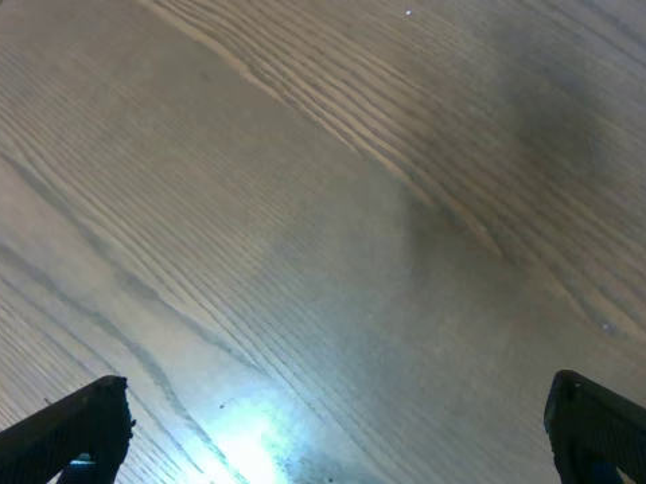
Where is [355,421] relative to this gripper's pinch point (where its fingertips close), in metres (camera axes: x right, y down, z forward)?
(0.024, 0.099, 0.226)

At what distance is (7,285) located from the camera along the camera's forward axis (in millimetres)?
373

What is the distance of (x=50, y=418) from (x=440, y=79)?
365mm

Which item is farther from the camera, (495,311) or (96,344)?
(96,344)

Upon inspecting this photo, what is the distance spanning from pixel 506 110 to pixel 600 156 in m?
0.081

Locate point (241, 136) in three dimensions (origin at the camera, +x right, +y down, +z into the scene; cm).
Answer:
(-6.9, -9.0, 37.5)

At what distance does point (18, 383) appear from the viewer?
1.167 feet

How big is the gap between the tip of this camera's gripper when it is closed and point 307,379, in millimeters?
246

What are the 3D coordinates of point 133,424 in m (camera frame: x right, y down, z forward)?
(-0.147, 0.142, 0.339)

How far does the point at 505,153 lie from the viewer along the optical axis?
0.347m

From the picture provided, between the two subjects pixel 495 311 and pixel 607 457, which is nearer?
pixel 607 457

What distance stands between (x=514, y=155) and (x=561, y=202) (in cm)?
5.1

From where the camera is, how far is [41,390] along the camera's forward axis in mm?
353

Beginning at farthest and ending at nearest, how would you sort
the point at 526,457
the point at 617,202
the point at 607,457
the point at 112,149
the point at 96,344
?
the point at 112,149 > the point at 96,344 > the point at 617,202 > the point at 526,457 > the point at 607,457

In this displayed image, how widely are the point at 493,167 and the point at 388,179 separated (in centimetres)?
8.4

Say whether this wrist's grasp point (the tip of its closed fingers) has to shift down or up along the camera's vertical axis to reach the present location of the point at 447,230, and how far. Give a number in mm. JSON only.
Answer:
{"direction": "up", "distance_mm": 43}

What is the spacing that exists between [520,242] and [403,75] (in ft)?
0.552

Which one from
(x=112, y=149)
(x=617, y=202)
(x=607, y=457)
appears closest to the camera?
(x=607, y=457)

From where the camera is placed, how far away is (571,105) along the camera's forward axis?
348mm

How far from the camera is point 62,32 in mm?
417

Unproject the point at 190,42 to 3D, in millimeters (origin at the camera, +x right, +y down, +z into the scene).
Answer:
(-121, -183, 399)

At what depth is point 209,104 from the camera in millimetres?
385

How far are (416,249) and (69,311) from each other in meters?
0.289

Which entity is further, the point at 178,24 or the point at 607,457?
the point at 178,24

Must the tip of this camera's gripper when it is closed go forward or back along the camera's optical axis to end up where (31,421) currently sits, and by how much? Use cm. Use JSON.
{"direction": "back", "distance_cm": 2.3}

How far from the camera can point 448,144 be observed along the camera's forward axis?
35.3cm

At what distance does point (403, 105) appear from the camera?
0.364 meters
